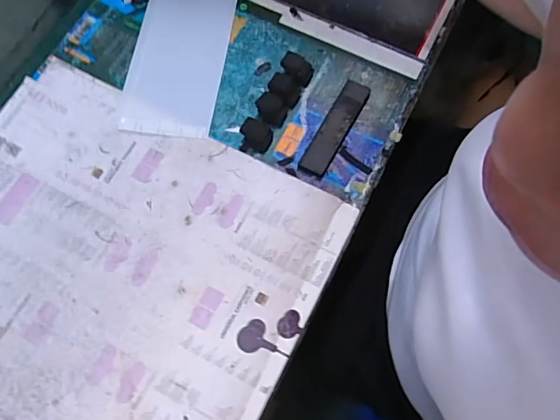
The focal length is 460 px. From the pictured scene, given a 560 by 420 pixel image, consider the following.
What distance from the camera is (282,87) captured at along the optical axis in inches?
18.95

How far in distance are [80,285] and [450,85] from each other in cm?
113.6

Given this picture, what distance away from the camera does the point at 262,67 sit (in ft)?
1.699

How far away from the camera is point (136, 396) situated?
1.325ft

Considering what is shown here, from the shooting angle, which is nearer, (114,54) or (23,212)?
(23,212)

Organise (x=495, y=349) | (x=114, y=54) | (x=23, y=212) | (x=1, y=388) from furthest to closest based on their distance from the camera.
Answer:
(x=114, y=54)
(x=23, y=212)
(x=1, y=388)
(x=495, y=349)

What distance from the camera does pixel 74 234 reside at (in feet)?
1.485

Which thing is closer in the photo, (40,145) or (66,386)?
(66,386)

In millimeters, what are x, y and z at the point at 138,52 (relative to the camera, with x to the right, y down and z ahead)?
(-161, -179, 526)

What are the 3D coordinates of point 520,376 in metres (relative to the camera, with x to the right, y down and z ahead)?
(0.124, 0.086, 0.239)

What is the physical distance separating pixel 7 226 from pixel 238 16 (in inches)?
13.31

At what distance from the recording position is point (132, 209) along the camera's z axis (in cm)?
46.2

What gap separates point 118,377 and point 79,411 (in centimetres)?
4.2

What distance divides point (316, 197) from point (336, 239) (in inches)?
1.83

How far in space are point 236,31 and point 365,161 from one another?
217 millimetres

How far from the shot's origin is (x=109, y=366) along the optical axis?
0.413 meters

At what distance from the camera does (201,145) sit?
48.0 cm

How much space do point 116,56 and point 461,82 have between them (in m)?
1.024

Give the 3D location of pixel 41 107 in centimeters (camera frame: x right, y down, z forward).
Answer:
(-25.5, -10.9, 49.6)

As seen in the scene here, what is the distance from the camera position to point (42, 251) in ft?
1.467

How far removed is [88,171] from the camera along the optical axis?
47.5 centimetres

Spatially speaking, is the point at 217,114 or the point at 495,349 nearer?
the point at 495,349

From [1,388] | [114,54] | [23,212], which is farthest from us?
[114,54]
